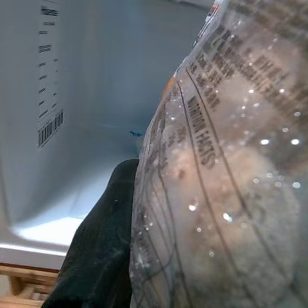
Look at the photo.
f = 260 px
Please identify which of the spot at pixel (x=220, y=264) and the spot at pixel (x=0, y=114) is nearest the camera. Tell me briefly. It's the spot at pixel (x=220, y=264).
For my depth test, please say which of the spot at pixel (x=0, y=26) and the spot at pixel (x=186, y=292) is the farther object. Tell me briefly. The spot at pixel (x=0, y=26) is further away.
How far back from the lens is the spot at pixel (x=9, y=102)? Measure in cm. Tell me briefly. The camera is 17.5 cm from the spot at pixel (x=9, y=102).
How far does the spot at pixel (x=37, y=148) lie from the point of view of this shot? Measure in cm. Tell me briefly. The spot at pixel (x=37, y=148) sits about 23.3 cm away.
